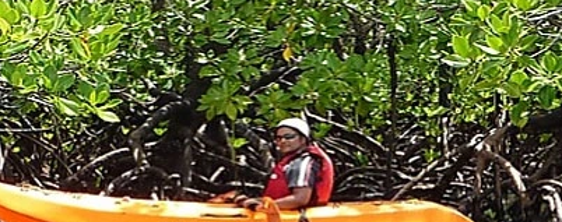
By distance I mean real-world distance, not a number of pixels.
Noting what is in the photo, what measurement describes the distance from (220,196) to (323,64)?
5.78 feet

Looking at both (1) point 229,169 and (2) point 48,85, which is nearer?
(2) point 48,85

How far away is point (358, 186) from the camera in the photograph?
1281 centimetres

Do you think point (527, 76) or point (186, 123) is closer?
point (527, 76)

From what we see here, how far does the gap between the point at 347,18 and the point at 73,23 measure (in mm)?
3535

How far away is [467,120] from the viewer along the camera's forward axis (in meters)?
11.6

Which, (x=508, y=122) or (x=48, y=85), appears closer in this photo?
(x=48, y=85)

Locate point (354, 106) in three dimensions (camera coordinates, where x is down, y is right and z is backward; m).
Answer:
(-0.03, 0.46, -11.14)

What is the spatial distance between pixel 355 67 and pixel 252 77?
1184mm

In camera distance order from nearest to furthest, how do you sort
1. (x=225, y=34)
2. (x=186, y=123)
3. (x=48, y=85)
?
(x=48, y=85)
(x=225, y=34)
(x=186, y=123)

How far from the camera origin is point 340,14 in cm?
1015

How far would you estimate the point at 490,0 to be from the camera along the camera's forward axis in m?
7.37

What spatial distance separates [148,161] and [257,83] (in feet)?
3.81

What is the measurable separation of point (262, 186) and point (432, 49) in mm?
3183

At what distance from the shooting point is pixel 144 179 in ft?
38.9

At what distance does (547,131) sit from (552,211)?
30.8 inches

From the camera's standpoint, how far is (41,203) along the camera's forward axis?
411 inches

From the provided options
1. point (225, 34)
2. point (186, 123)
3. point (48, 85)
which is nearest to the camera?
point (48, 85)

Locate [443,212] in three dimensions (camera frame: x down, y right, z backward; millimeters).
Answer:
(615, 981, -10796)

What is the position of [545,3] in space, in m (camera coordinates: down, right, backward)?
(-0.42, 1.04, -7.08)

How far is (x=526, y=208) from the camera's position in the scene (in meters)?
11.3

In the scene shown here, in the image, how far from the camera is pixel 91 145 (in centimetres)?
1269

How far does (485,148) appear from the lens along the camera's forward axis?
37.1ft
